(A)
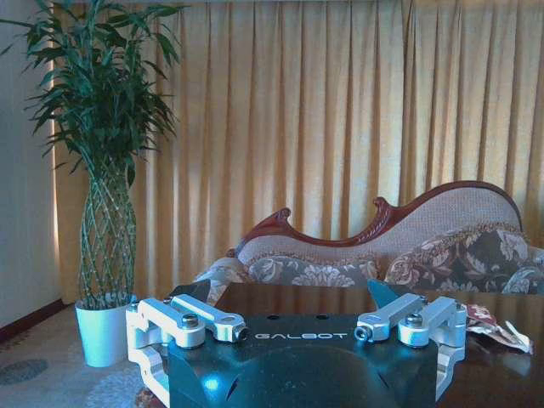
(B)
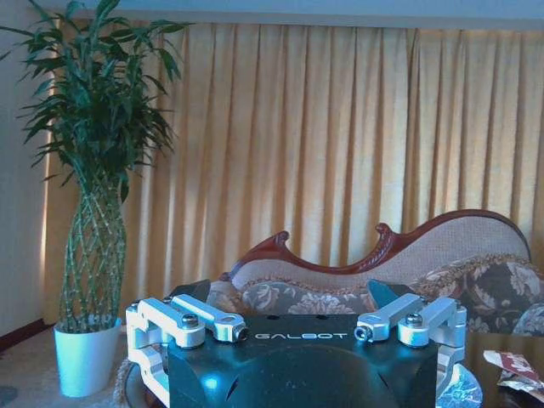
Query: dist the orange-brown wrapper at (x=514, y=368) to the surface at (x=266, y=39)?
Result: 8.1 feet
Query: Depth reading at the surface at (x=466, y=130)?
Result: 7.8 feet
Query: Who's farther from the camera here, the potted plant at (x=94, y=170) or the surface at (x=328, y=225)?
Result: the surface at (x=328, y=225)
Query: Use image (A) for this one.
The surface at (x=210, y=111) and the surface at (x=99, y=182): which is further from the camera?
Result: the surface at (x=210, y=111)
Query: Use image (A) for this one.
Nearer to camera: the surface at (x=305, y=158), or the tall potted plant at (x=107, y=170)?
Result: the tall potted plant at (x=107, y=170)
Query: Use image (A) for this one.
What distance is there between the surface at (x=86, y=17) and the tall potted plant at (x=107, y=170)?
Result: 2.6 feet
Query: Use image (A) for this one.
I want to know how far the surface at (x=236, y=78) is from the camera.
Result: 8.1 feet
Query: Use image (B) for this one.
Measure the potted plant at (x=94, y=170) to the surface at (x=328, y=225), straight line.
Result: 5.0 feet
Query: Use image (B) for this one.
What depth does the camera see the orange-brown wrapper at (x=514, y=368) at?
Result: 1.5 feet
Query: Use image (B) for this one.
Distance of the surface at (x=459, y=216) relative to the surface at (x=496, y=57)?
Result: 4.5 feet
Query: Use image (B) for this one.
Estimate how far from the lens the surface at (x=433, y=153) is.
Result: 7.8 feet
